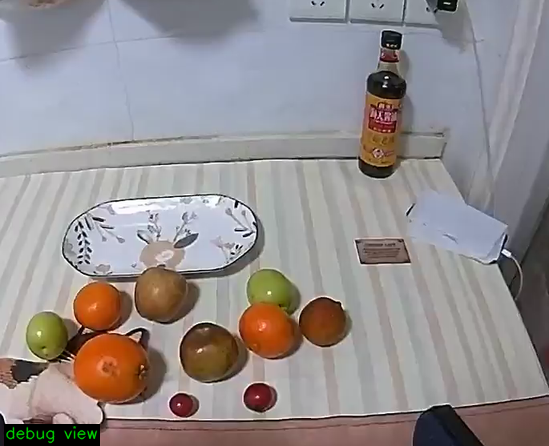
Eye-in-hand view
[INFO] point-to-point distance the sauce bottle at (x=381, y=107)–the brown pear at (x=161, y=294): 42.8cm
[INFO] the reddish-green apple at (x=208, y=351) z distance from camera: 50.5cm
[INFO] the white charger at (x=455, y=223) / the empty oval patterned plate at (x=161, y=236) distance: 43.5cm
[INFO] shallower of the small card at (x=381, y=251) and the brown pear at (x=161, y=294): the brown pear
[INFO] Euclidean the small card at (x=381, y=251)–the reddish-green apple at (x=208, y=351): 30.2cm
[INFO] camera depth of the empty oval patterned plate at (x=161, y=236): 69.1cm
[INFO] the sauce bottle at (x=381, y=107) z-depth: 72.9cm
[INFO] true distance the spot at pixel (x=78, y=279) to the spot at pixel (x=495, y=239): 60.4cm
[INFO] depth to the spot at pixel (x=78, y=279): 63.7cm
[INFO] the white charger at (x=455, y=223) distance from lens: 71.4cm
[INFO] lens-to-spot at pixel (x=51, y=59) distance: 68.9cm
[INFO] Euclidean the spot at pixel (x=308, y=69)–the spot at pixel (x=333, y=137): 13.1cm
